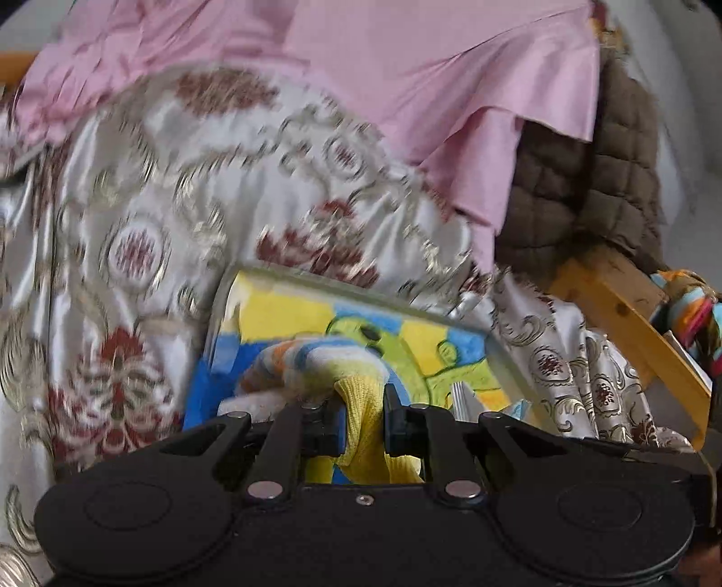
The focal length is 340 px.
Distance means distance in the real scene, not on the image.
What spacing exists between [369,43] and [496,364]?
74.5 centimetres

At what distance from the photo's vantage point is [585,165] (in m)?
0.564

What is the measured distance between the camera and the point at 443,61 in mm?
684

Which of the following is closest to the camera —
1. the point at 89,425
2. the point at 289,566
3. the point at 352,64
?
the point at 289,566

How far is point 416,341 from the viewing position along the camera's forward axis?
396 mm

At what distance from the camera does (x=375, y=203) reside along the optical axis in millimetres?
410

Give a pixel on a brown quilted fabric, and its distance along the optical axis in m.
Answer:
[600, 181], 0.524 m

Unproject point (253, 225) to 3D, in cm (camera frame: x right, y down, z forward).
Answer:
(-11.5, -8.9, 32.7)

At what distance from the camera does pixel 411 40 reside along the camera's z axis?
0.635m

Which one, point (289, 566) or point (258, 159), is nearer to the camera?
point (289, 566)

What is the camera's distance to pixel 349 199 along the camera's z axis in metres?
0.397

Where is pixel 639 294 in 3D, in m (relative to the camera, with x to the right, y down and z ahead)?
(0.539, -0.034, 0.503)

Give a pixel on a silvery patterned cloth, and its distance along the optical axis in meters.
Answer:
(136,203), 0.243 meters

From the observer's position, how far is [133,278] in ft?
0.747

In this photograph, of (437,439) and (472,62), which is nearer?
(437,439)

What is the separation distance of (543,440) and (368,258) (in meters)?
0.348

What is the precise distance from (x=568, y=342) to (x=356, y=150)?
439 millimetres

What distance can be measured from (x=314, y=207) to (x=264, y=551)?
1.199ft

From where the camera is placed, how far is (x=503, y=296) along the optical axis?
0.584 m

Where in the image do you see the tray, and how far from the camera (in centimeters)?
(361,289), 38.0 centimeters
